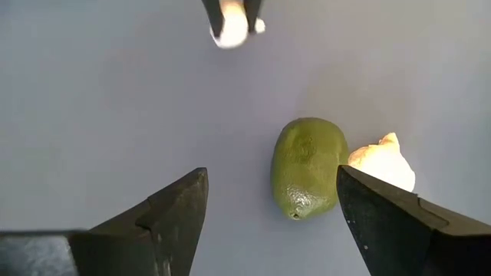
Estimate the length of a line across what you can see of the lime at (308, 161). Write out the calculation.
Real size ≈ 6.7 cm
Edge pixels: (294, 219), (319, 119)
Apparent size = √((319 - 294)² + (219 - 119)²) = 103 px
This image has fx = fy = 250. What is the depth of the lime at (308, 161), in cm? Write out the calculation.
Distance = focal length · real size / apparent size = 250 · 6.7 / 103 = 16.3 cm
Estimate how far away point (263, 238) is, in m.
0.175
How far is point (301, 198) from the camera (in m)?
0.148
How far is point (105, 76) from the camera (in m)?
0.242
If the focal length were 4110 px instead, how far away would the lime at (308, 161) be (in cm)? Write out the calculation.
Distance = focal length · real size / apparent size = 4110 · 6.7 / 103 = 267.3 cm
